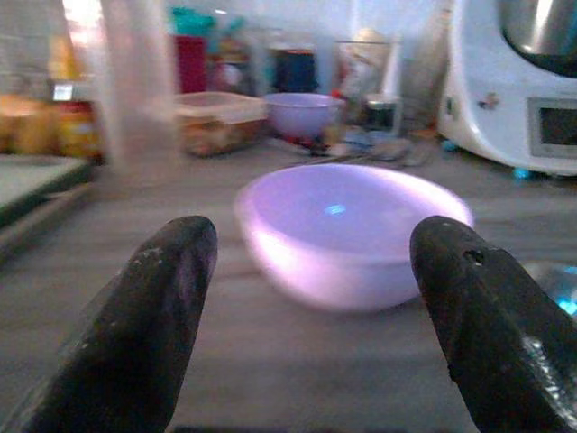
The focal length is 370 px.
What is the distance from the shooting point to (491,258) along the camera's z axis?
0.071 meters

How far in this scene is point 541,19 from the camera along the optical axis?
1.576 ft

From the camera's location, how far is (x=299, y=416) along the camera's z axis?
17.1 centimetres

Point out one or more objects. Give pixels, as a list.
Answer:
- lilac bowl [352,231]

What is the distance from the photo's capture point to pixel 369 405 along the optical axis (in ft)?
0.581

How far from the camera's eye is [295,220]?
0.260 m

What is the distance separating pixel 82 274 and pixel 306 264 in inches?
6.79

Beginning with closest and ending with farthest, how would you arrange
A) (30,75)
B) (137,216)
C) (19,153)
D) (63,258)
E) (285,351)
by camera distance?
(285,351) < (63,258) < (137,216) < (19,153) < (30,75)

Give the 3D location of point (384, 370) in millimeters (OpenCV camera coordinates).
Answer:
(49, 81, 193)

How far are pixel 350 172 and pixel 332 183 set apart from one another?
0.017m

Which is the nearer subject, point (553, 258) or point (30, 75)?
point (553, 258)

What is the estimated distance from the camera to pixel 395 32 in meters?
0.686

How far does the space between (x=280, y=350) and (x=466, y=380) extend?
0.140 meters

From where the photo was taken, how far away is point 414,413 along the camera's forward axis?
174mm

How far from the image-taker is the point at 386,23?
0.684 m

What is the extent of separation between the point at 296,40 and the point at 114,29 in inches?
16.93

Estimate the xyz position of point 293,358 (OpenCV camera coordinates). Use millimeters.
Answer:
(1, 76, 197)

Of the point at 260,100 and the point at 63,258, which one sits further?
the point at 260,100
